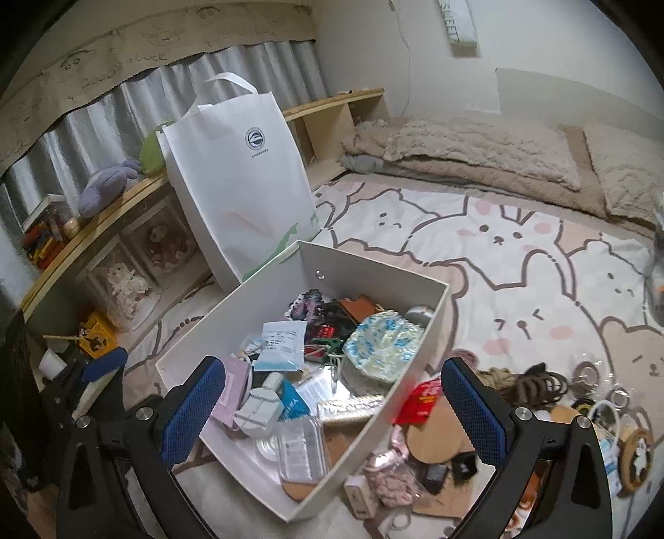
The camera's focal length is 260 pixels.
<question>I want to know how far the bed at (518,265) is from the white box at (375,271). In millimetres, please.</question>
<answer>307 millimetres</answer>
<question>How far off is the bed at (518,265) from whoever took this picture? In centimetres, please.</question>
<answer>40.7 centimetres</answer>
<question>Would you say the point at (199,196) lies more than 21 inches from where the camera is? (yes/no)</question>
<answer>no</answer>
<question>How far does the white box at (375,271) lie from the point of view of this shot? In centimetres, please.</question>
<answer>36.2 centimetres</answer>
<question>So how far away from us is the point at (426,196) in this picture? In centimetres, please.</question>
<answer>65.9 centimetres</answer>
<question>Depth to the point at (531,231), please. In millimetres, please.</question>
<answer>451 millimetres</answer>
